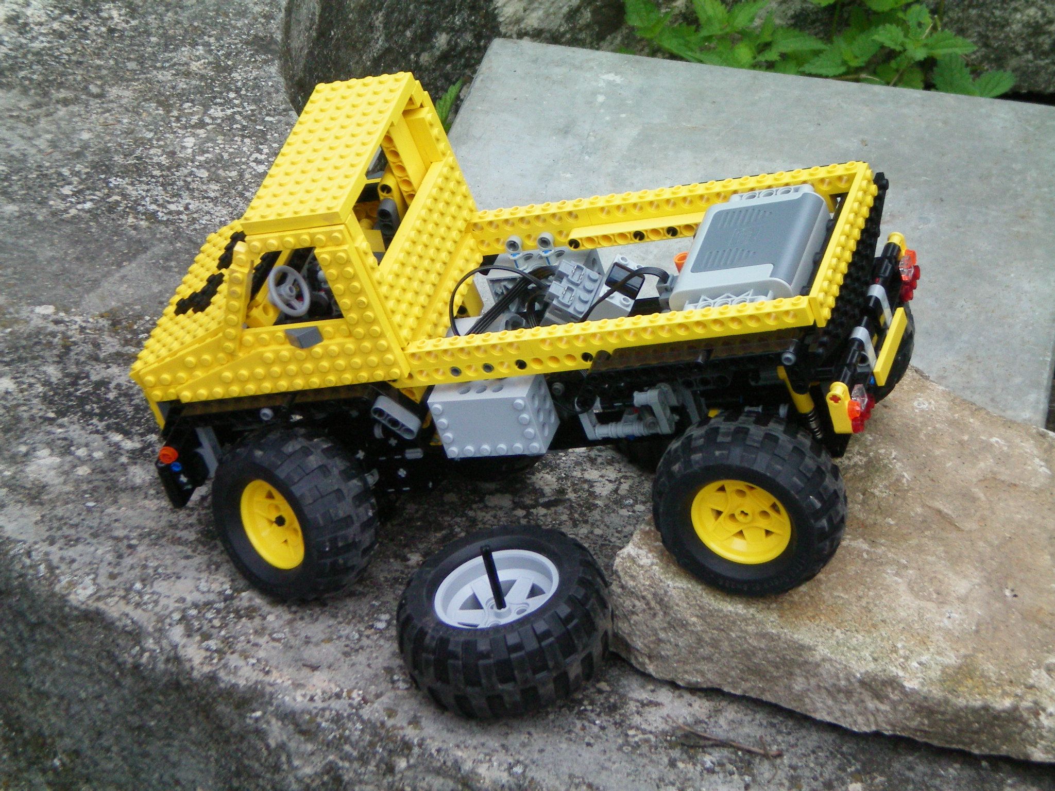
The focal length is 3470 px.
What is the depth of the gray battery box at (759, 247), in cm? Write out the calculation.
Opposite edges: (669, 307), (824, 200)
Physical span ~ 8.1 cm
Apparent span = sqrt((824 - 669)**2 + (307 - 200)**2) = 188 px
Distance = focal length * physical span / apparent span = 3470 * 8.1 / 188 = 149.5 cm
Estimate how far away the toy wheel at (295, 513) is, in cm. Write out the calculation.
Opposite edges: (294, 427), (294, 600)
Physical span ~ 8.0 cm
Apparent span = 600 - 427 = 173 px
Distance = focal length * physical span / apparent span = 3470 * 8.0 / 173 = 160.5 cm
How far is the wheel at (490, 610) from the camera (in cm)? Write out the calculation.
Opposite edges: (396, 622), (610, 622)
Physical span ~ 9.5 cm
Apparent span = 610 - 396 = 214 px
Distance = focal length * physical span / apparent span = 3470 * 9.5 / 214 = 154.0 cm
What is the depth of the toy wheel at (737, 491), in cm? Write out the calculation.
Opposite edges: (652, 502), (846, 502)
Physical span ~ 8.4 cm
Apparent span = 846 - 652 = 194 px
Distance = focal length * physical span / apparent span = 3470 * 8.4 / 194 = 150.2 cm
